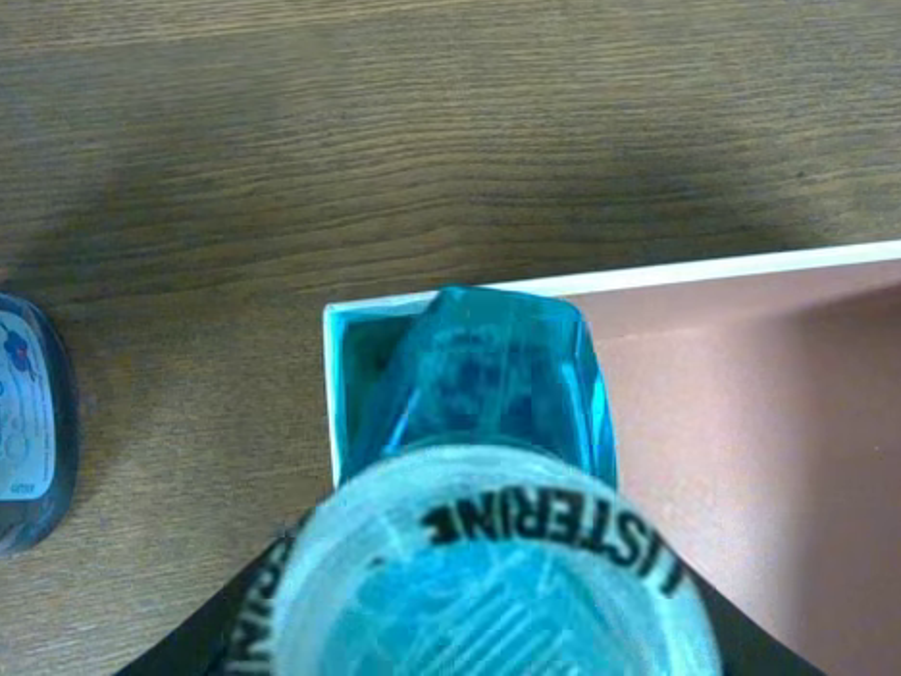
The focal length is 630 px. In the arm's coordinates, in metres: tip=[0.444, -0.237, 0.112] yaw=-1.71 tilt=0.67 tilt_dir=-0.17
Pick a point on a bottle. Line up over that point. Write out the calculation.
Bottle: at (489, 397)
Where the gripper would land: (465, 551)
Gap right in the image ≈ 0.003 m
Gap up in the image ≈ 0.022 m
Image right, in the arm's axes = (cos(yaw), sin(yaw)) = (cos(-1.71), sin(-1.71)) = (-0.139, -0.990)
Image up, in the arm's axes = (-sin(yaw), cos(yaw)) = (0.990, -0.139)
Move = gap right × image right + gap up × image up = 0.003 × (-0.139, -0.990) + 0.022 × (0.990, -0.139) = (0.021, -0.006) m
Goal = tip + move = (0.444, -0.237) + (0.021, -0.006) = (0.465, -0.243) m
Length of the move = √(0.021² + (-0.006)²) = 0.022 m
Lined up to begin with (within 0.02 m)? 0.022 ≥ 0.02, so no
